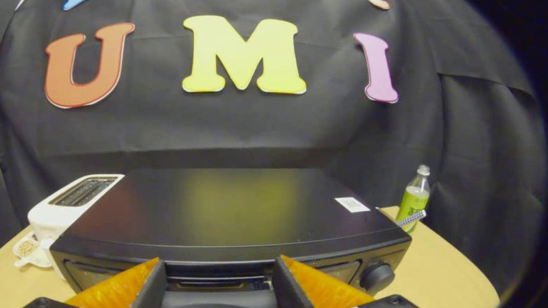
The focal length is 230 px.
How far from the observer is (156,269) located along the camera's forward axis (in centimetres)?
10.4

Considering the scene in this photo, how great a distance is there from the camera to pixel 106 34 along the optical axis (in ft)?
1.604

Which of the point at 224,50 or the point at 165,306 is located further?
the point at 224,50

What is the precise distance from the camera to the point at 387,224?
198 mm

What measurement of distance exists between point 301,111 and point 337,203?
18.65 inches

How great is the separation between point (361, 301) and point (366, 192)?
0.760 metres

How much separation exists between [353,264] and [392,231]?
0.191 feet

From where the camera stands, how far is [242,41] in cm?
63.2

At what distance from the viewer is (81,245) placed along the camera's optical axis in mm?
113

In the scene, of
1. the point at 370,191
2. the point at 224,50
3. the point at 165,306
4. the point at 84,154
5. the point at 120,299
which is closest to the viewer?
the point at 120,299

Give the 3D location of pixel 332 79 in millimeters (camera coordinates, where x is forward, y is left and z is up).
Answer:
(704, -203, 284)

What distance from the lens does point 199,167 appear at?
580 millimetres

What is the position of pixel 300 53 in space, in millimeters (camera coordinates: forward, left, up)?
(686, -105, 381)

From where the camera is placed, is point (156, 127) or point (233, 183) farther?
point (156, 127)

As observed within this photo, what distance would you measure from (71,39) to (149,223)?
0.829m

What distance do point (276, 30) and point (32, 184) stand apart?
102.5 centimetres

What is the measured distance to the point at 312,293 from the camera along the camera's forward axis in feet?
0.297

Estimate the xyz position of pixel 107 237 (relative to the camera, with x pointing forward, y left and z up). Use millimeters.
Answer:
(132, 129, -74)

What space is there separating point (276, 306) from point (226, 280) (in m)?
0.042

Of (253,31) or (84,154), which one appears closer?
(84,154)

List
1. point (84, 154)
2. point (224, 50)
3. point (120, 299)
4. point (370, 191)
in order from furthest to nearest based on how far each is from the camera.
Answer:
point (370, 191) > point (224, 50) > point (84, 154) > point (120, 299)

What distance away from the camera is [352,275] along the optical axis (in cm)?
16.5

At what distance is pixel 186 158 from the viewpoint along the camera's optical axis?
56.8cm
